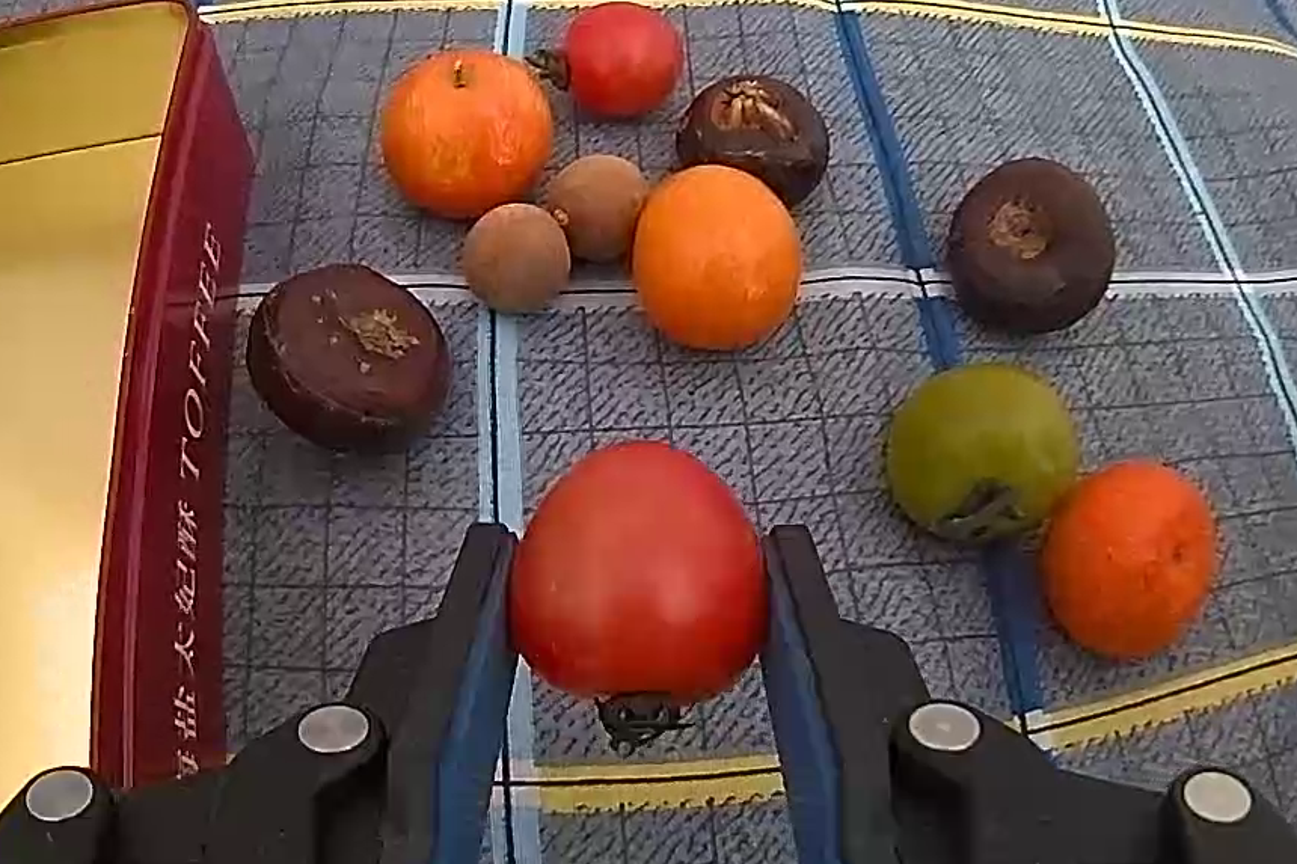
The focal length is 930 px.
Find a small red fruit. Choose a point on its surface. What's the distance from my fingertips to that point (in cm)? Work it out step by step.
Where the fingertips would meet: at (639, 559), depth: about 13.1 cm
Small red fruit: at (620, 59), depth: about 22.8 cm
Forward = object depth - fingertip depth = 22.8 - 13.1 = 9.7 cm
Right of the fingertips: about -0.5 cm
Down from the fingertips: about -10.0 cm
Straight-line distance = sqrt(forward^2 + right^2 + down^2) = sqrt(9.7^2 + (-0.5)^2 + (-10.0)^2) = 13.9 cm
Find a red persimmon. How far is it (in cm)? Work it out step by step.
Location: (637, 569)
Edges: (537, 504), (745, 670)
Apparent span = sqrt((745 - 537)^2 + (670 - 504)^2) = 266 px
Real span: about 3.1 cm
Depth = focal length * real span / apparent span = 930 * 3.1 / 266 = 10.8 cm
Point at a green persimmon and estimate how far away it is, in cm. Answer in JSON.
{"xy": [979, 450], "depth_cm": 16.2}
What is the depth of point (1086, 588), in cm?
15.6
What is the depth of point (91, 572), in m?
0.17
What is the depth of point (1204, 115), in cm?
26.6
